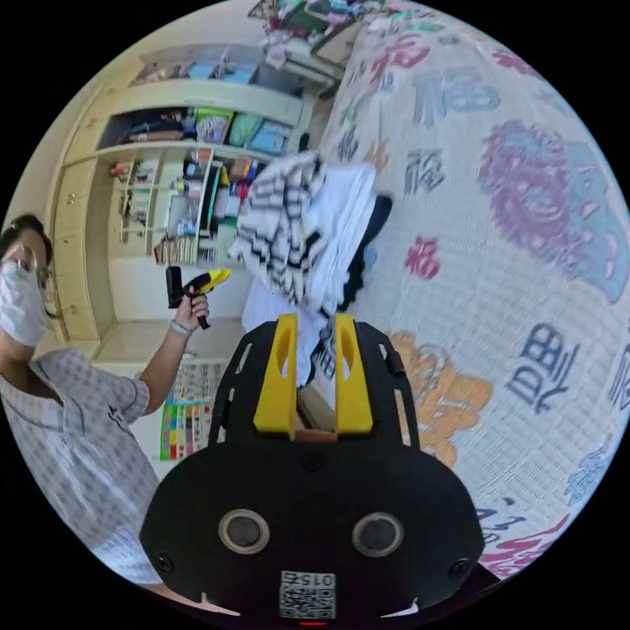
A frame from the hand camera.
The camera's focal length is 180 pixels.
Report the depth value at the spot at pixel (167, 203).
(A) 77 centimeters
(B) 154 centimeters
(B) 154 centimeters
distance from camera to the spot at pixel (168, 260)?
(A) 294 centimeters
(B) 151 centimeters
(B) 151 centimeters
Estimate the depth separation of the spot at pixel (181, 217) relative to the spot at pixel (194, 311).
(A) 121 centimeters
(B) 63 centimeters
(A) 121 centimeters
Let me know the depth of the spot at pixel (212, 193).
(A) 151 centimeters
(B) 75 centimeters
(C) 38 centimeters
(D) 304 centimeters
(A) 151 centimeters
